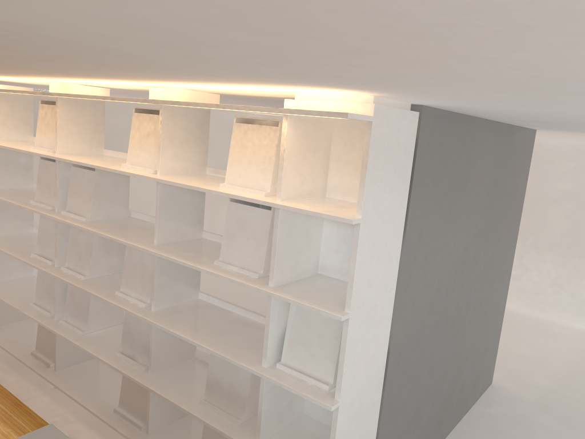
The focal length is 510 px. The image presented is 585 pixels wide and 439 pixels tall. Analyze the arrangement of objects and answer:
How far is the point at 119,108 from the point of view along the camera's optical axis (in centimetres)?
554

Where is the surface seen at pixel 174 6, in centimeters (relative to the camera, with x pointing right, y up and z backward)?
(-13, 24, -56)

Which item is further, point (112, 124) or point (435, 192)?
point (112, 124)

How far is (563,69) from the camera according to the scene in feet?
2.46

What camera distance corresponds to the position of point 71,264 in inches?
115

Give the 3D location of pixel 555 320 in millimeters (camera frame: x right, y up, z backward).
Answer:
(2671, -1026, -5154)

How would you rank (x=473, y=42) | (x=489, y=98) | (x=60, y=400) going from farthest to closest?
1. (x=60, y=400)
2. (x=489, y=98)
3. (x=473, y=42)

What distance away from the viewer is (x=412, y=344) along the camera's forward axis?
2238 mm

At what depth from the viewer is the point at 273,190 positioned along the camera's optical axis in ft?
6.50

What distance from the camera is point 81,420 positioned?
281 cm

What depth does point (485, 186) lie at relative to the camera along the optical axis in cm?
267

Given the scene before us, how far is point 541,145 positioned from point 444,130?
3559 millimetres

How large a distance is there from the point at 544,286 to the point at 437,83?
477cm

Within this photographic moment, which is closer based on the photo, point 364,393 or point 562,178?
point 364,393

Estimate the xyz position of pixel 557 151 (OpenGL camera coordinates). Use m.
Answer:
(2.62, 0.67, -5.00)

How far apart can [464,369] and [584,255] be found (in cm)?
270

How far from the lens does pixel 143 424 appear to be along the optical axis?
2.62 meters

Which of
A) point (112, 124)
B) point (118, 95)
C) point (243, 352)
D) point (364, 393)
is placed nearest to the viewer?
point (364, 393)

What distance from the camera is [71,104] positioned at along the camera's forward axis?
285 cm

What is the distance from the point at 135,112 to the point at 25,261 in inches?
49.1

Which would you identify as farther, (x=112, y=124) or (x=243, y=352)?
(x=112, y=124)

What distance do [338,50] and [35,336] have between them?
3.47 m

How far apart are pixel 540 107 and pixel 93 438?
8.52ft
